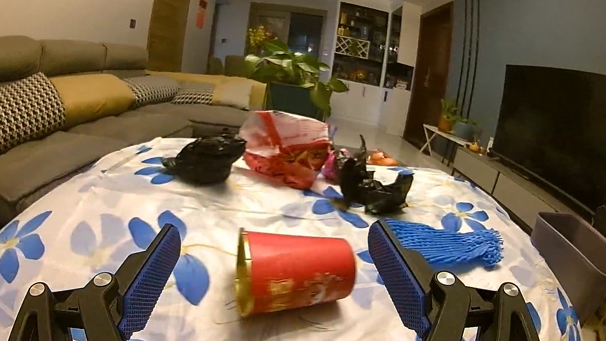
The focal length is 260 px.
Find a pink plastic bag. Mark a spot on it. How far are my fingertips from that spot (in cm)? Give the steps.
Where the fingertips would meet: at (275, 225), depth: about 13.1 cm
Pink plastic bag: at (288, 148), depth: about 38.8 cm
Ahead = object depth - fingertip depth = 38.8 - 13.1 = 25.7 cm
Right of the fingertips: about 2.0 cm
Down from the fingertips: about -4.8 cm
Distance = sqrt(ahead^2 + right^2 + down^2) = sqrt(25.7^2 + 2.0^2 + (-4.8)^2) = 26.2 cm
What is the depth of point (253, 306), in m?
0.143
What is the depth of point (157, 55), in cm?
271.1
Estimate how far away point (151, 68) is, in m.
2.650
